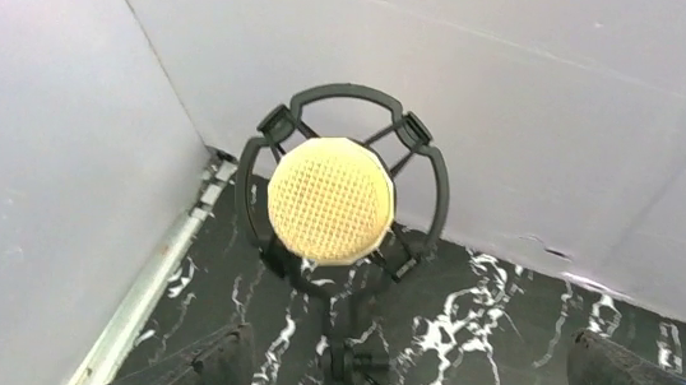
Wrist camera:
Check whether the round-based mic stand at pixel (353, 367) sits less than 24 centimetres away from the jaw tips.
Answer: No.
